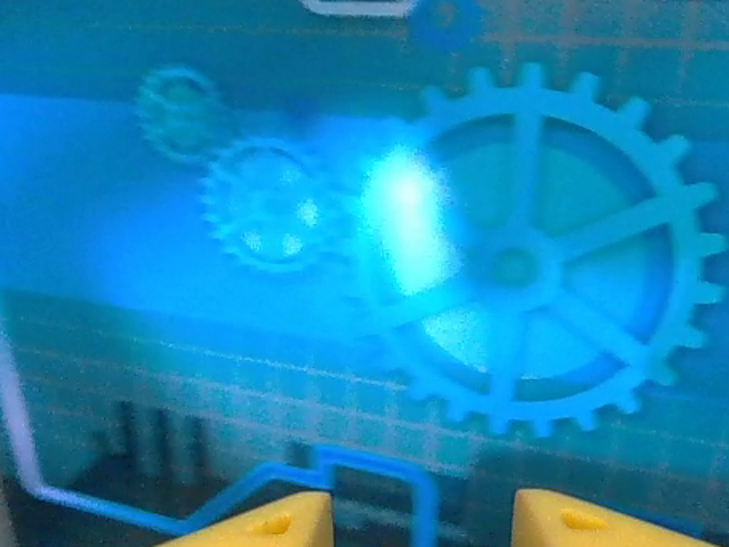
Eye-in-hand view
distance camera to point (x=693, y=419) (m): 0.45
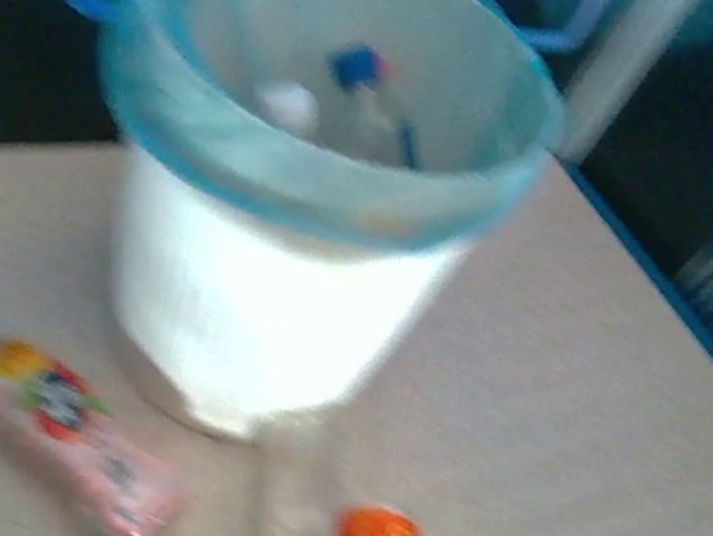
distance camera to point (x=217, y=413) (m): 0.55
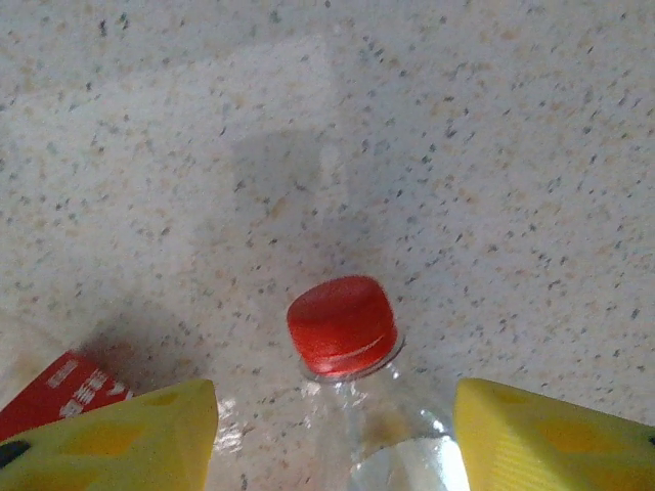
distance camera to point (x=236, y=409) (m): 0.15
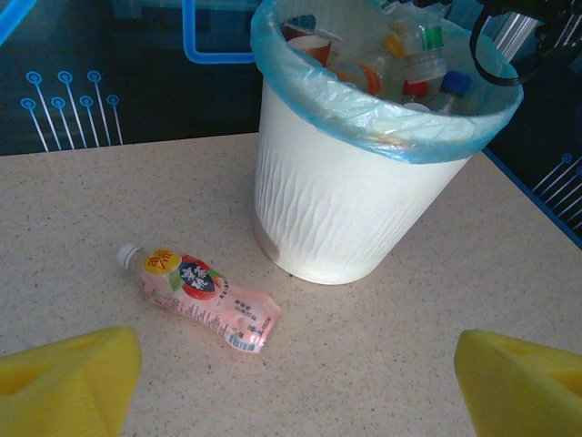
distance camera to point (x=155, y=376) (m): 0.39
